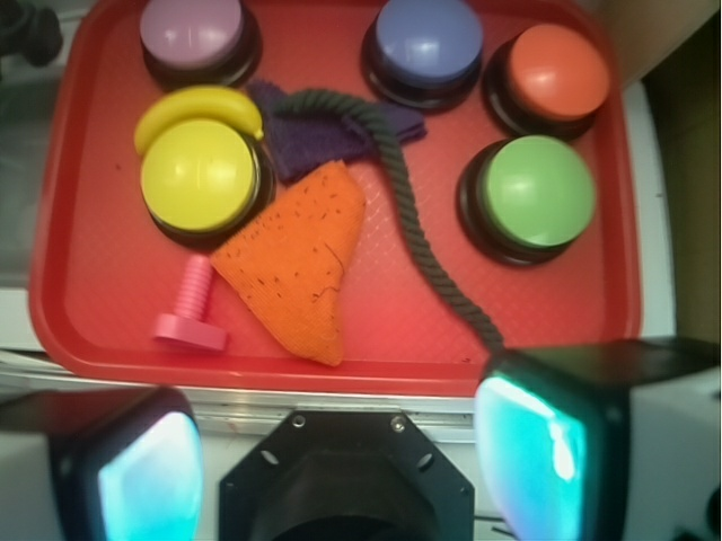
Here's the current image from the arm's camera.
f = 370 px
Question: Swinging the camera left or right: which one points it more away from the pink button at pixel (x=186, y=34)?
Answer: Right

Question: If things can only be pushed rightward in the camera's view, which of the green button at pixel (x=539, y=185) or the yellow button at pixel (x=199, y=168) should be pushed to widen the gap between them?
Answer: The green button

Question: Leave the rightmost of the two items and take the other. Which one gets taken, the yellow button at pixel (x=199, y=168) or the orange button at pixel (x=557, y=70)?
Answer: The yellow button

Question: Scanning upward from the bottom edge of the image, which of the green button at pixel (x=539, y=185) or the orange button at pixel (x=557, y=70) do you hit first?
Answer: The green button

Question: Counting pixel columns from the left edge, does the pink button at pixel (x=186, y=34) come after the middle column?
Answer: No

